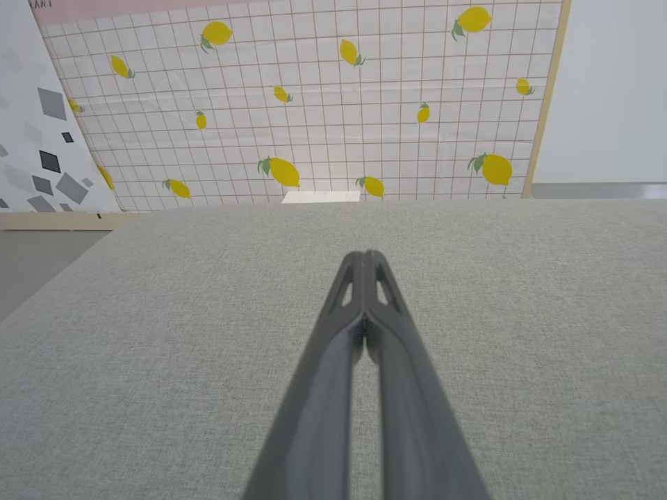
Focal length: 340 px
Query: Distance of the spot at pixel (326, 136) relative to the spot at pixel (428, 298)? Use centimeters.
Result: 72.0
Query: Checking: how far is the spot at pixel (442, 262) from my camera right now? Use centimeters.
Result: 32.1
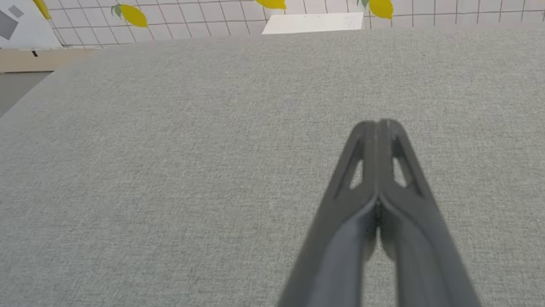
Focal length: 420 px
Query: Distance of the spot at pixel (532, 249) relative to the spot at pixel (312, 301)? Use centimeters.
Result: 19.7
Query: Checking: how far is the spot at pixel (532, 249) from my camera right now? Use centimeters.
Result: 20.8
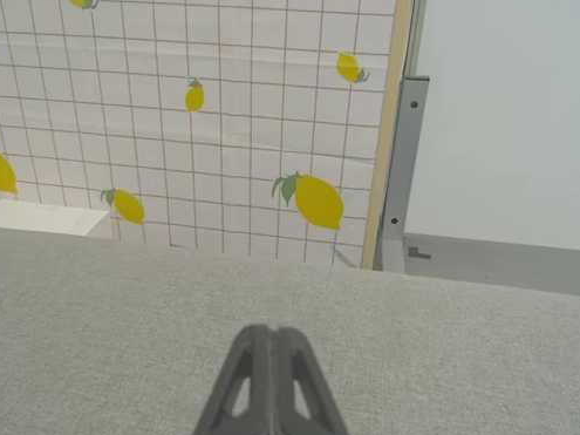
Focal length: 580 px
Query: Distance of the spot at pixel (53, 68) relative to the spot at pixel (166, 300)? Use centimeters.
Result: 69.2
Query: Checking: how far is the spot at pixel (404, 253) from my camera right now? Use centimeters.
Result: 110.3
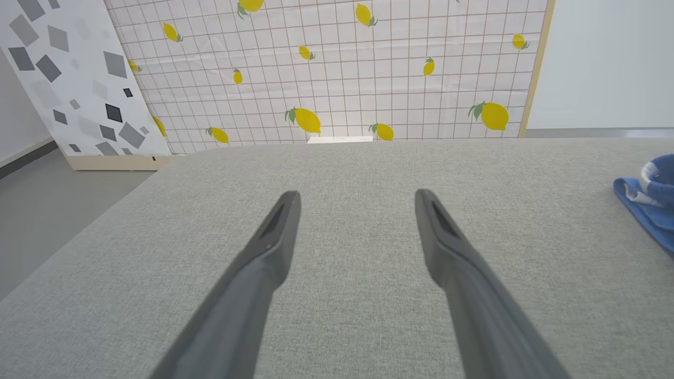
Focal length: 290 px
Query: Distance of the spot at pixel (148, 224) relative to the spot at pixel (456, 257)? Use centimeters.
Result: 34.9
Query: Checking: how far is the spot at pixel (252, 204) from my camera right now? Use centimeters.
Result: 33.0
